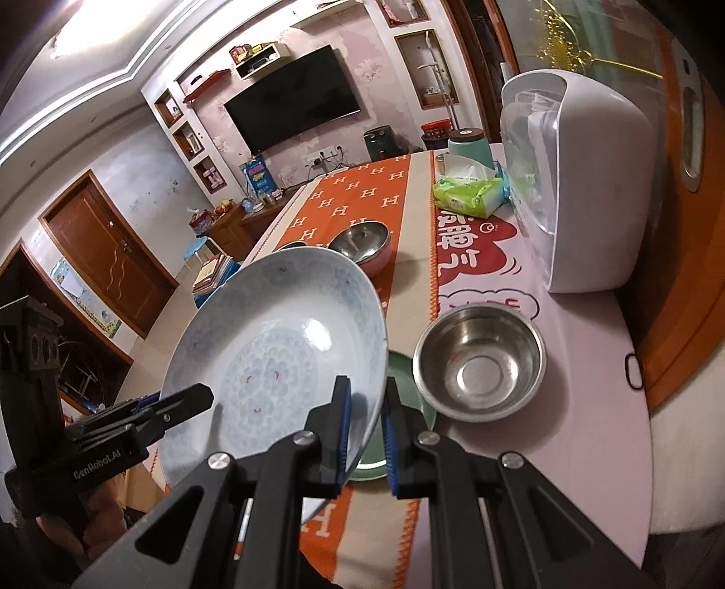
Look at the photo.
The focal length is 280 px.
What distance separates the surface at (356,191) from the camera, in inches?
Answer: roughly 31.5 inches
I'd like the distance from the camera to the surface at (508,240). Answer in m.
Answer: roughly 0.440 metres
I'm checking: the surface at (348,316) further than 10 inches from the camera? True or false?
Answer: false
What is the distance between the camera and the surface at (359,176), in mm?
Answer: roughly 884 millimetres
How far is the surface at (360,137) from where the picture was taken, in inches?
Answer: roughly 76.0 inches
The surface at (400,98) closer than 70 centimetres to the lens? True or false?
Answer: false
